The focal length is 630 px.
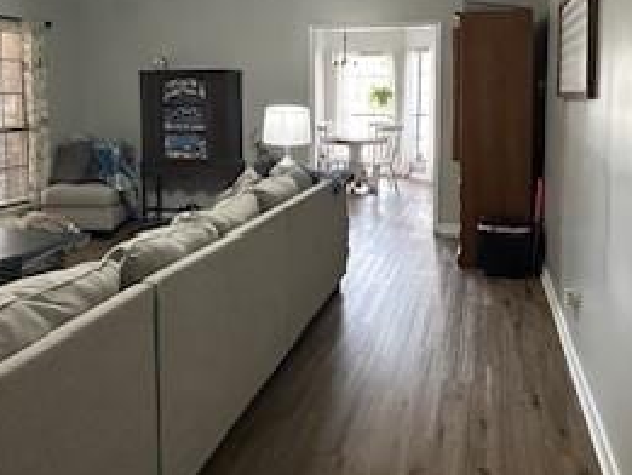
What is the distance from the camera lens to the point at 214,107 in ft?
21.2

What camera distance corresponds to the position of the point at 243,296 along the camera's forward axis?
8.37 feet

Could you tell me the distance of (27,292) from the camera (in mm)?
1644

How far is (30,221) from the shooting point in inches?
207

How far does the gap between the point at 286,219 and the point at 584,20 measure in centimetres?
164

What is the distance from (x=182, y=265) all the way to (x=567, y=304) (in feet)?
7.26

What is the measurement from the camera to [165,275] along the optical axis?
1.98 metres

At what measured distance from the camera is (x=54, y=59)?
6.47 m

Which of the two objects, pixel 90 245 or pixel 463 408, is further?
pixel 90 245

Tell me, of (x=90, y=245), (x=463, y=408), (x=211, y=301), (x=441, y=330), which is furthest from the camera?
(x=90, y=245)

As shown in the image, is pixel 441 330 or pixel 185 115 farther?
pixel 185 115

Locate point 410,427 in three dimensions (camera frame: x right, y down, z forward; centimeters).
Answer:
(39, 73, 268)

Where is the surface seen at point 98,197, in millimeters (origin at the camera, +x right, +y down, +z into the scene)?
(-2092, -435, 6131)

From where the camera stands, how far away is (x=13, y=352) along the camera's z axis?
4.76 feet

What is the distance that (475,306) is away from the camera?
4052 millimetres

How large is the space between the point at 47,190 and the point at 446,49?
4136mm

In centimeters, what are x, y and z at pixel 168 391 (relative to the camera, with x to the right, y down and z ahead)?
(-44, 44, 201)

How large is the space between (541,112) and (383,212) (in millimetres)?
2689

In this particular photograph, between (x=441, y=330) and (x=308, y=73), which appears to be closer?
(x=441, y=330)

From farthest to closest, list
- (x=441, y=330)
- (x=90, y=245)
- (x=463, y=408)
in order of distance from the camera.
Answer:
1. (x=90, y=245)
2. (x=441, y=330)
3. (x=463, y=408)

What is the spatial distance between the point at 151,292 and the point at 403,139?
8533 millimetres

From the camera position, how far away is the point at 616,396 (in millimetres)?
2244

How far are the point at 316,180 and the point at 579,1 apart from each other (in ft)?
5.94
